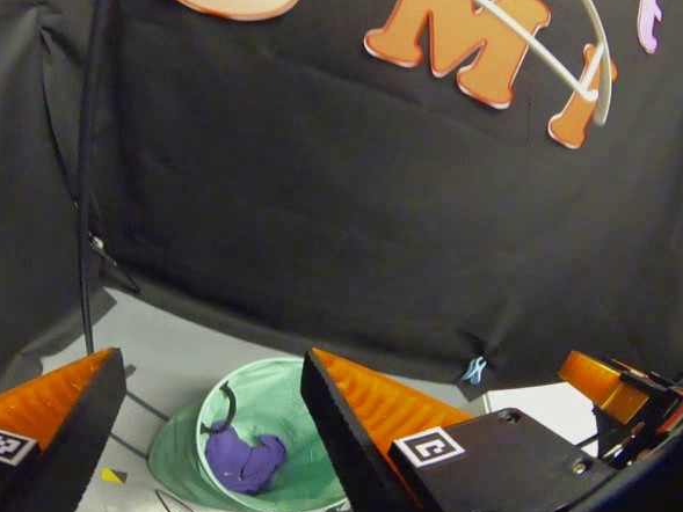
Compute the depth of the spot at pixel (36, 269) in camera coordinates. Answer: approximately 0.747 m
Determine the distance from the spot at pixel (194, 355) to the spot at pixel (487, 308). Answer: approximately 0.969 m
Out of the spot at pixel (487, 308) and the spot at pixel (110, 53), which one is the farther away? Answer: the spot at pixel (487, 308)
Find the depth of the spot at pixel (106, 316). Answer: approximately 1.058 m
